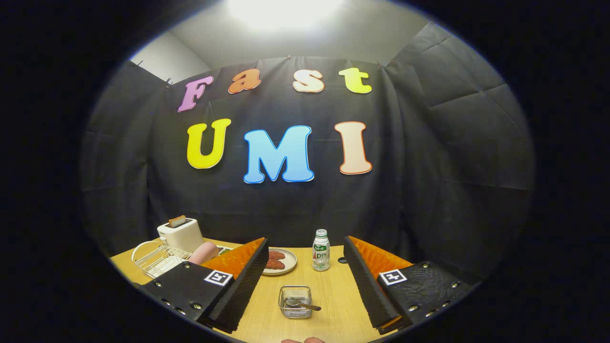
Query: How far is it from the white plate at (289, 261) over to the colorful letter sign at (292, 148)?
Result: 584 millimeters
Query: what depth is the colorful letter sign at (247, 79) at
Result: 748 millimeters
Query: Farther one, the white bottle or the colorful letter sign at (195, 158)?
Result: the colorful letter sign
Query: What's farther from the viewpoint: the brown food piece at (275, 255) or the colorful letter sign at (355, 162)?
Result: the colorful letter sign
